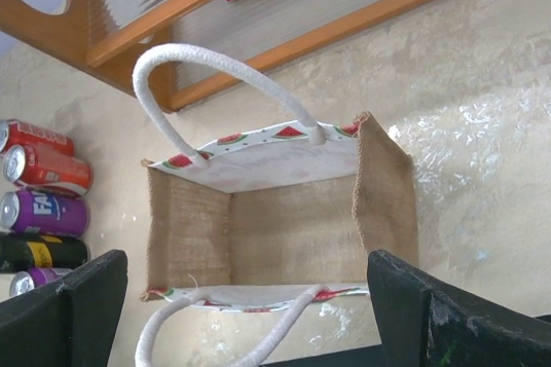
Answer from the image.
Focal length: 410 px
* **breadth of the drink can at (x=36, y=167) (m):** 0.064
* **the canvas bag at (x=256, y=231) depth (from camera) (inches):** 19.2
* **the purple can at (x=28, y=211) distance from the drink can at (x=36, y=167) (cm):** 6.4
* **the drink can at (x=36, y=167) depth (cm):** 56.6
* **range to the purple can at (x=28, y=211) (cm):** 55.3
